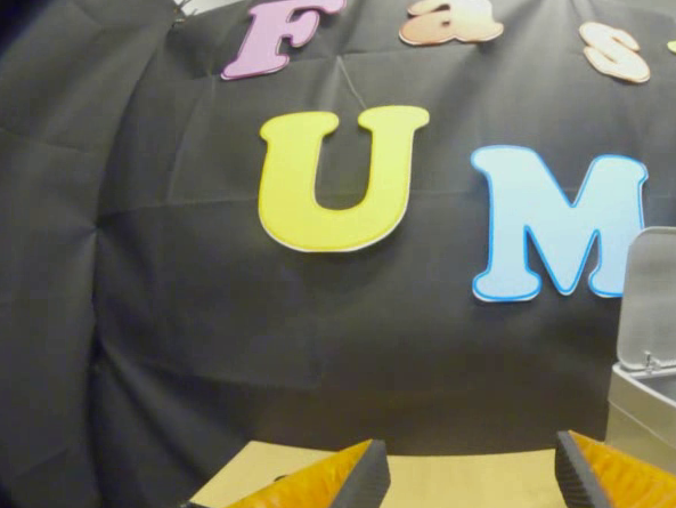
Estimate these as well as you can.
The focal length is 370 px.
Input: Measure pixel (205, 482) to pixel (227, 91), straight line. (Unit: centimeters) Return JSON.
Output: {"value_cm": 105.8}
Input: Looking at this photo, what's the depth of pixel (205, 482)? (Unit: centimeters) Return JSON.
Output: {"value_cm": 72.0}
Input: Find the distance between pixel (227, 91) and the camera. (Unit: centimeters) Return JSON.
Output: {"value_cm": 79.3}
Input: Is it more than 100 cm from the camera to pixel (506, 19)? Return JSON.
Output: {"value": false}
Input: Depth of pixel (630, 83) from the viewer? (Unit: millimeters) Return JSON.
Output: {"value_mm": 570}
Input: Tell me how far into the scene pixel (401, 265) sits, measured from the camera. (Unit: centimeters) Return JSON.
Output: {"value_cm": 64.5}
